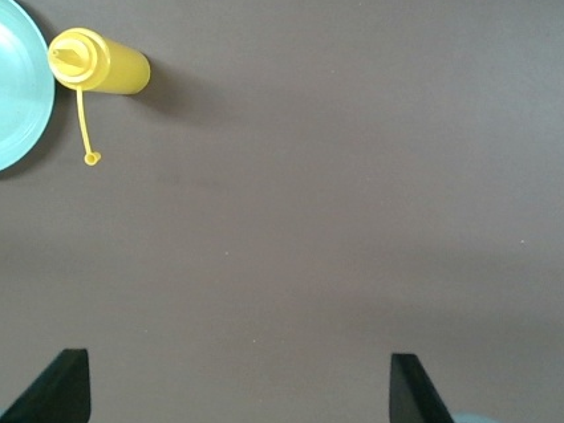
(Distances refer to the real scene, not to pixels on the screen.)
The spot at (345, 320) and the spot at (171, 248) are 20 centimetres apart.
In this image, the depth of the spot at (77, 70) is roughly 37 centimetres.
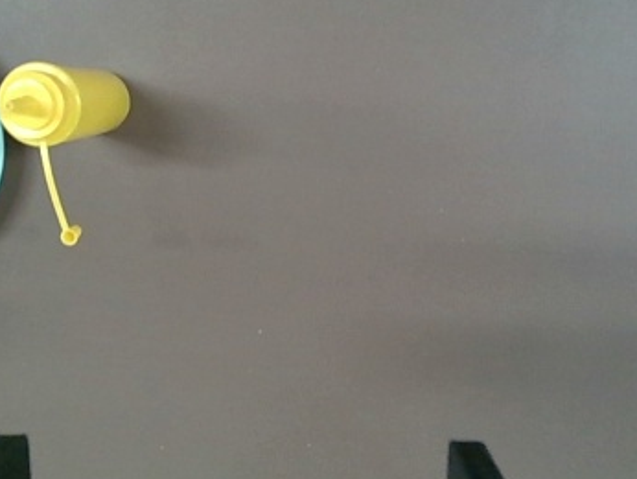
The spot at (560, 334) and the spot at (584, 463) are 11 centimetres apart.
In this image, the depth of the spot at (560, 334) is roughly 57 centimetres.
